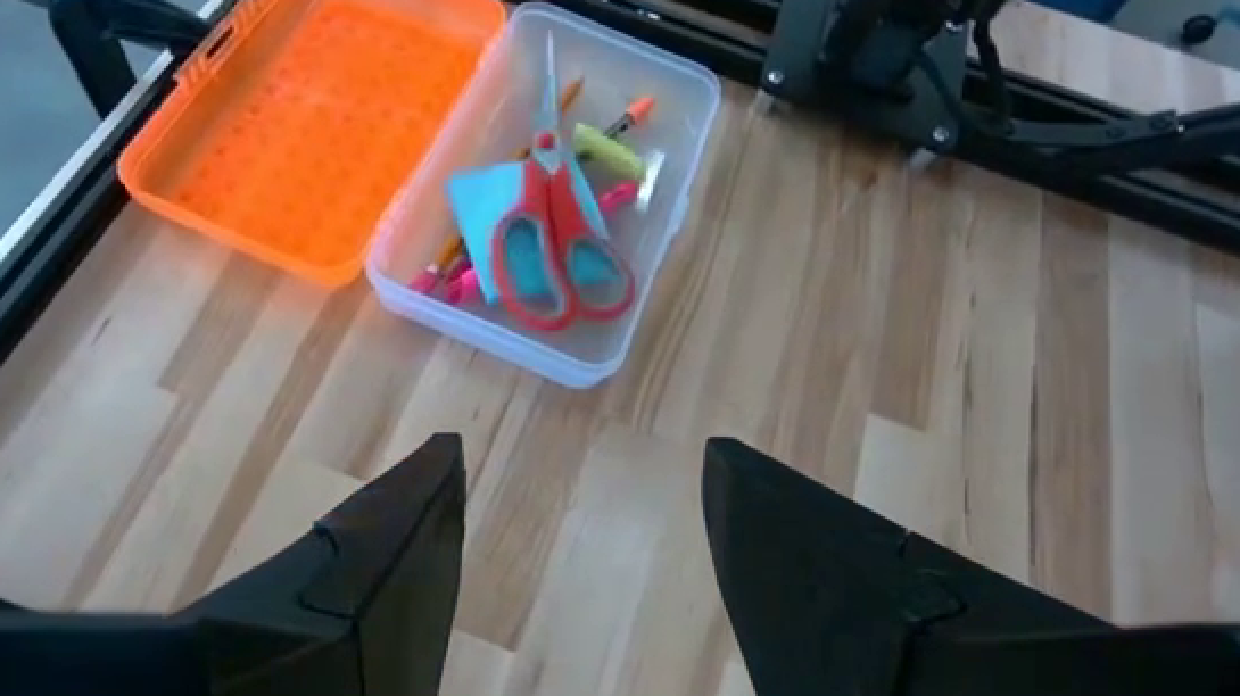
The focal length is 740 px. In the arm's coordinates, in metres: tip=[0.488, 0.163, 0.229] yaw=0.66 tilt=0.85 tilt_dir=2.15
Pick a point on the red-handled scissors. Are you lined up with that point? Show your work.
Red-handled scissors: at (549, 249)
Spot straight below the gripper: (506, 653)
Error right in the image ≈ 0.016 m
Error up in the image ≈ 0.186 m
Image right, in the arm's axes = (cos(yaw), sin(yaw)) = (cos(0.66), sin(0.66)) = (0.790, 0.613)
Image up, in the arm's axes = (-sin(yaw), cos(yaw)) = (-0.613, 0.790)
Move = error right × image right + error up × image up = 0.016 × (0.790, 0.613) + 0.186 × (-0.613, 0.790) = (-0.101, 0.157) m
Goal = tip + move = (0.488, 0.163) + (-0.101, 0.157) = (0.387, 0.320) m
Length of the move = √((-0.101)² + 0.157²) = 0.187 m
Lined up (within 0.02 m)? 0.187 ≥ 0.02, so no
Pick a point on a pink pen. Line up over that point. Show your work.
Pink pen: at (458, 278)
Spot straight below the gripper: (506, 653)
Error right in the image ≈ -0.029 m
Error up in the image ≈ 0.181 m
Image right, in the arm's axes = (cos(yaw), sin(yaw)) = (cos(0.66), sin(0.66)) = (0.790, 0.613)
Image up, in the arm's axes = (-sin(yaw), cos(yaw)) = (-0.613, 0.790)
Move = error right × image right + error up × image up = -0.029 × (0.790, 0.613) + 0.181 × (-0.613, 0.790) = (-0.134, 0.125) m
Goal = tip + move = (0.488, 0.163) + (-0.134, 0.125) = (0.354, 0.288) m
Length of the move = √((-0.134)² + 0.125²) = 0.183 m
Already lined up (within 0.02 m)? 0.183 ≥ 0.02, so no
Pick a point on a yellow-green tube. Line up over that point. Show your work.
Yellow-green tube: at (610, 151)
Spot straight below the gripper: (506, 653)
Error right in the image ≈ 0.055 m
Error up in the image ≈ 0.270 m
Image right, in the arm's axes = (cos(yaw), sin(yaw)) = (cos(0.66), sin(0.66)) = (0.790, 0.613)
Image up, in the arm's axes = (-sin(yaw), cos(yaw)) = (-0.613, 0.790)
Move = error right × image right + error up × image up = 0.055 × (0.790, 0.613) + 0.270 × (-0.613, 0.790) = (-0.122, 0.247) m
Goal = tip + move = (0.488, 0.163) + (-0.122, 0.247) = (0.366, 0.410) m
Length of the move = √((-0.122)² + 0.247²) = 0.275 m
Already lined up (within 0.02 m)? 0.275 ≥ 0.02, so no
